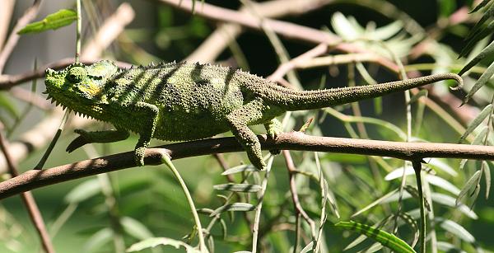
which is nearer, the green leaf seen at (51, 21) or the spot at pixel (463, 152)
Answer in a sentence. The nearer one is the spot at pixel (463, 152).
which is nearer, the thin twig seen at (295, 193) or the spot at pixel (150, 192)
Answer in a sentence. The nearer one is the thin twig seen at (295, 193).
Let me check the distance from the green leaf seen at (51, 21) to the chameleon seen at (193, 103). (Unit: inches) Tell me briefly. Looks like 3.1 inches.
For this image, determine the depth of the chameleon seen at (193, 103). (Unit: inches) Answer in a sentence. The camera is 17.7 inches from the chameleon seen at (193, 103).
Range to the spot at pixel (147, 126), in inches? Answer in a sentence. That's 17.5 inches.
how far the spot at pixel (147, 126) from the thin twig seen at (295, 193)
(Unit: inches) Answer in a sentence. I get 3.1 inches.
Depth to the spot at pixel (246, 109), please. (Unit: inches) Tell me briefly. About 17.6 inches.
